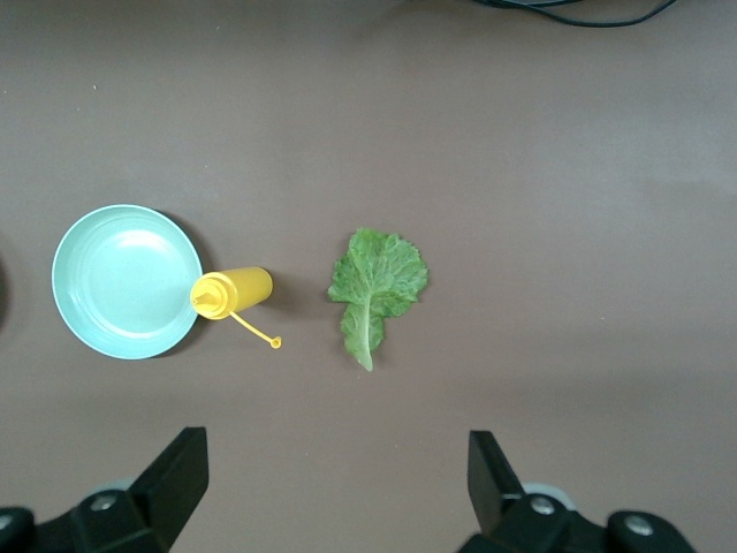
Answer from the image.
Depth to the spot at pixel (309, 484), please. I need it in centimeters. Leave out the unit. 60
Camera-to-spot at pixel (507, 137) range? I need it in centimeters. Leave out the unit. 55
Estimate the distance between the camera and the spot at pixel (227, 45). I need it in centimeters. Leave out the unit. 56
What's the camera's distance to the spot at pixel (380, 332)? I need it in centimeters. Leave out the unit. 57
The spot at pixel (616, 282) is less than 28 cm from camera, true? Reply YES or NO. NO
Is it more than 100 cm from the camera to the spot at pixel (232, 415)? Reply YES or NO. NO
What's the depth of the spot at pixel (542, 453) in this frame? I need it in centimeters. Leave out the unit. 58
